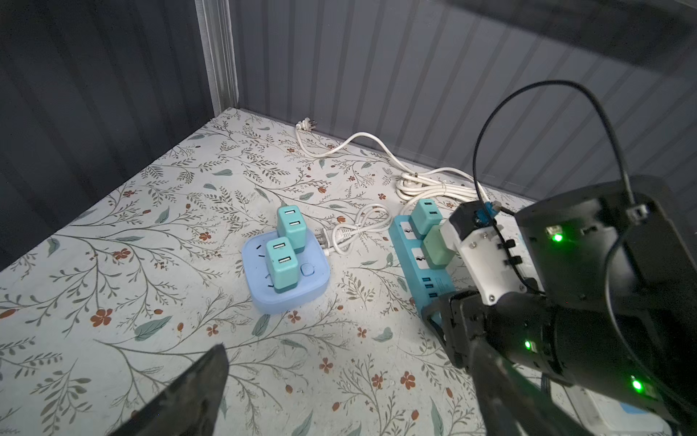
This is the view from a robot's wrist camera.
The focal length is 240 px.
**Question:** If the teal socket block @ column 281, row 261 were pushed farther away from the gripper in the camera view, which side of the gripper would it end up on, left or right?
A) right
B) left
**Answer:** B) left

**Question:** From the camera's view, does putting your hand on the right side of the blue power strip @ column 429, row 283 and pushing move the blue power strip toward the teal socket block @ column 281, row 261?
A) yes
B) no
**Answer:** A) yes

